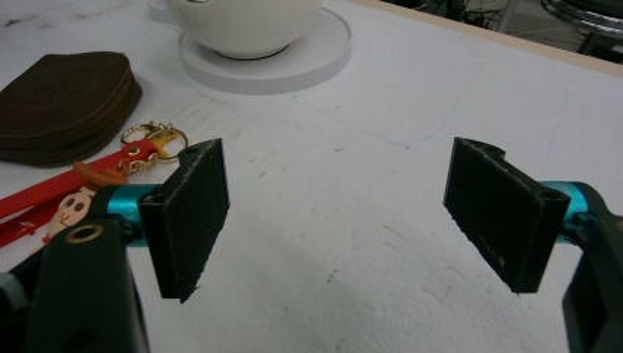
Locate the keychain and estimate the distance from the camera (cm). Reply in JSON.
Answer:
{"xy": [44, 191], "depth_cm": 18.0}

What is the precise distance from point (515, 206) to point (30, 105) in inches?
11.06

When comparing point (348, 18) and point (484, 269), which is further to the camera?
point (348, 18)

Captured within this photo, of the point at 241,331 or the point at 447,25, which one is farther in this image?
the point at 447,25

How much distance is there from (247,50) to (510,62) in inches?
9.62

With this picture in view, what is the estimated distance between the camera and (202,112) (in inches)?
9.84

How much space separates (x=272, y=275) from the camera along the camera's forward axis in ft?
0.529

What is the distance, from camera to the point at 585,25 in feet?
2.362

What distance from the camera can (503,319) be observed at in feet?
0.481

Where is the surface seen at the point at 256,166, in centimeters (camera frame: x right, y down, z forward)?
(-3.6, -0.6, 21.2)

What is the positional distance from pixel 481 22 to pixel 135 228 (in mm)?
2081

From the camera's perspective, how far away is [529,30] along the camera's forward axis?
171.6cm

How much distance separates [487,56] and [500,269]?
290 millimetres

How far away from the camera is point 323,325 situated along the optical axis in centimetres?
14.5

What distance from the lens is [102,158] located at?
0.719 ft

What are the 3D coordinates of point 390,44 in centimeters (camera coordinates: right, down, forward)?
(8.0, -13.3, 32.3)

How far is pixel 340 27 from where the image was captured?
1.056ft

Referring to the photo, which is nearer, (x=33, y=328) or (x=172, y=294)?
(x=33, y=328)
